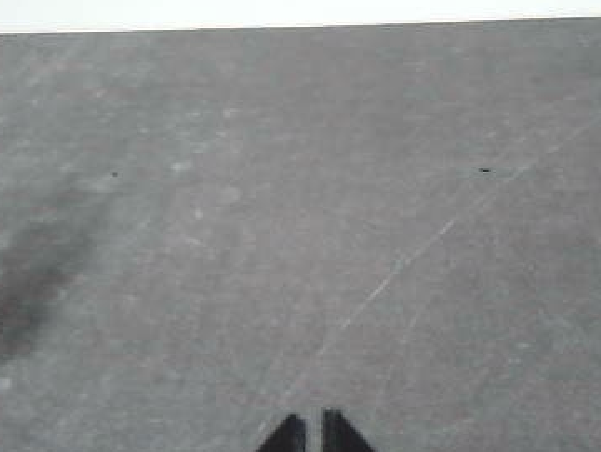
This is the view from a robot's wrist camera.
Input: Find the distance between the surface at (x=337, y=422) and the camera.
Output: It's roughly 11.7 cm from the lens.
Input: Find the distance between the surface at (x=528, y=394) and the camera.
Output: It's roughly 28.5 cm from the lens.
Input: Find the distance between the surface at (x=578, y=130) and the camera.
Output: It's roughly 47.9 cm from the lens.
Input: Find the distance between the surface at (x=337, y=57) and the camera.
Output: It's roughly 62.1 cm from the lens.
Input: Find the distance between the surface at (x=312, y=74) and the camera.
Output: It's roughly 59.0 cm from the lens.
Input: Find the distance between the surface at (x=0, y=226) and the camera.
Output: It's roughly 41.7 cm from the lens.
